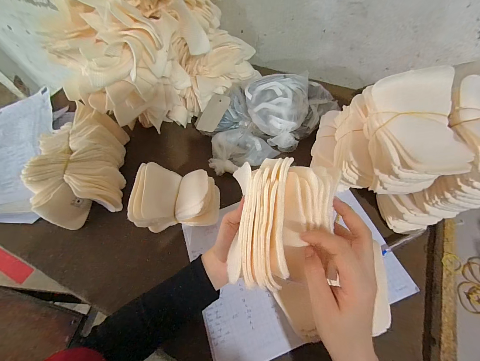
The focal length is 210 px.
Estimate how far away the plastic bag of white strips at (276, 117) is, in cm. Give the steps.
Endpoints: (281, 73), (282, 151)
Physical size: about 18.0 cm
Apparent size = sqrt((282 - 281)^2 + (151 - 73)^2) = 78 px
Distance from the camera = focal length * physical size / apparent size = 210 * 18.0 / 78 = 48.5 cm
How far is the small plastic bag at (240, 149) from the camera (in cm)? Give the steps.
Endpoints: (209, 167), (278, 151)
Physical size: about 15.8 cm
Apparent size = sqrt((278 - 209)^2 + (167 - 151)^2) = 71 px
Distance from the camera = focal length * physical size / apparent size = 210 * 15.8 / 71 = 46.7 cm
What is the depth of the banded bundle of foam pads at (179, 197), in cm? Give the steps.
Endpoints: (129, 198), (219, 198)
Physical size: about 17.0 cm
Apparent size = 219 - 129 = 90 px
Distance from the camera = focal length * physical size / apparent size = 210 * 17.0 / 90 = 39.7 cm
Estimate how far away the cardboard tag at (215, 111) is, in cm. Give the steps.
Endpoints: (223, 94), (202, 131)
Physical size: about 10.2 cm
Apparent size = sqrt((223 - 202)^2 + (131 - 94)^2) = 43 px
Distance from the camera = focal length * physical size / apparent size = 210 * 10.2 / 43 = 49.8 cm
